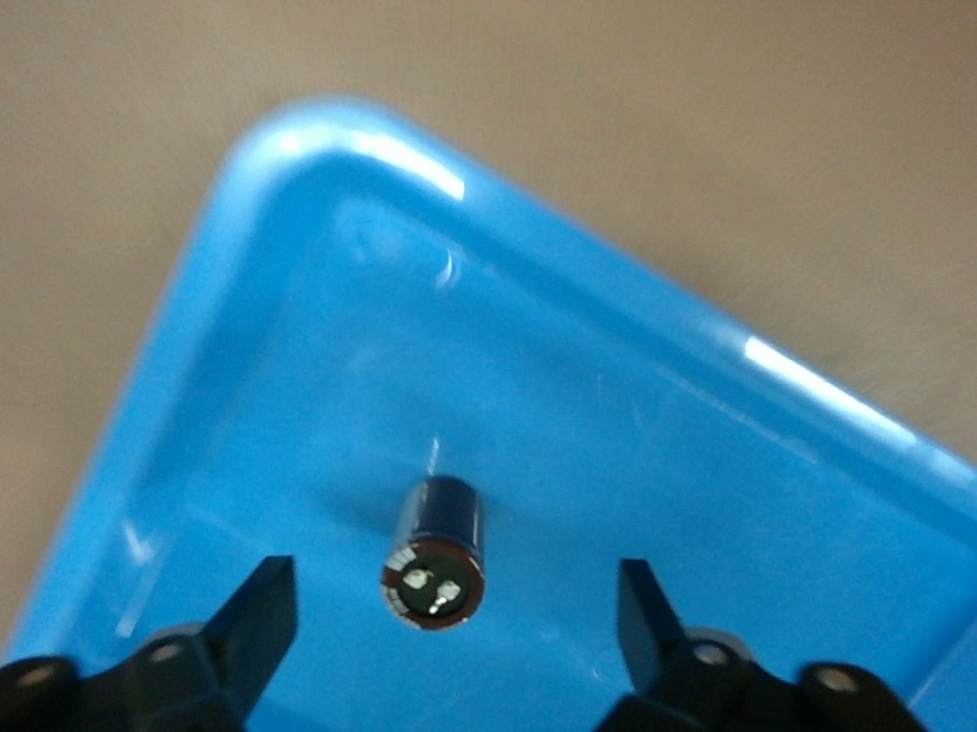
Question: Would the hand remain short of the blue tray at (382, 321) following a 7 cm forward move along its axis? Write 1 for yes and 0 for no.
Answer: 0

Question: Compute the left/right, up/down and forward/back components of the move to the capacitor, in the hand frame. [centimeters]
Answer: left: 0.7, up: 0.1 and forward: 0.6

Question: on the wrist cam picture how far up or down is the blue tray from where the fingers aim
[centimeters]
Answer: up: 7.6

